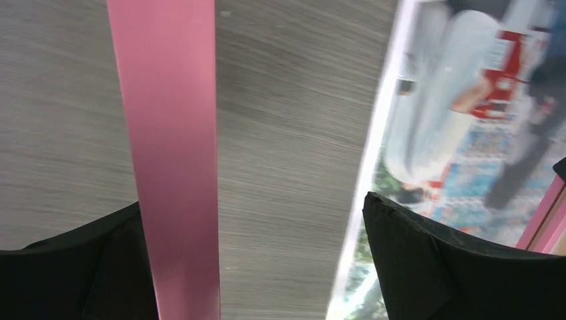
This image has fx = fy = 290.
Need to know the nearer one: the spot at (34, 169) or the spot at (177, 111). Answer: the spot at (177, 111)
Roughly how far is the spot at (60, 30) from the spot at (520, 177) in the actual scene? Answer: about 0.417 meters
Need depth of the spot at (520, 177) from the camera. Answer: about 0.303 meters
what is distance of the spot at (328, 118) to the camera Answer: about 0.229 meters
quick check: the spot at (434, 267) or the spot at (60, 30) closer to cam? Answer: the spot at (434, 267)
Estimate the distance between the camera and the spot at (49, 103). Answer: about 0.182 meters
